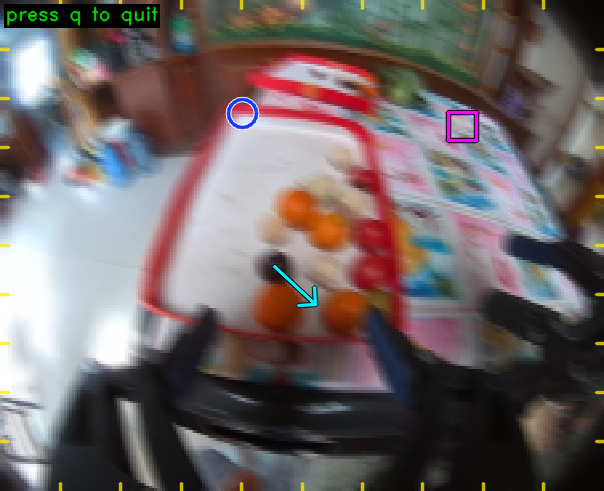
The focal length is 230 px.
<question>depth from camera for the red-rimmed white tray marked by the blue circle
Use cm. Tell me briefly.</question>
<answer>29.7 cm from the camera.</answer>
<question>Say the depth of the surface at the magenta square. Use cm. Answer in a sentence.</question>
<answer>It's about 40.2 cm away.</answer>
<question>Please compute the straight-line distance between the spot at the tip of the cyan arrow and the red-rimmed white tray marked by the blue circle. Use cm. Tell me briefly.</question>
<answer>About 28.4 cm apart.</answer>
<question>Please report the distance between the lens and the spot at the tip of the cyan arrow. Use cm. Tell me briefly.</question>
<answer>Somewhere near 18.5 cm.</answer>
